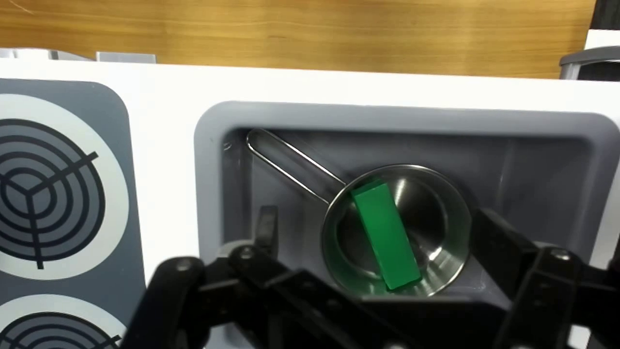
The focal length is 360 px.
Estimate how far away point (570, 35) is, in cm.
69.5
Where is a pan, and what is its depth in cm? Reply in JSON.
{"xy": [428, 213], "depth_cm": 29.2}
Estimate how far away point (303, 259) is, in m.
0.308
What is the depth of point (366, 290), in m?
0.293
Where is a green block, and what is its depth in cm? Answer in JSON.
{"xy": [387, 238], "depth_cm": 28.4}
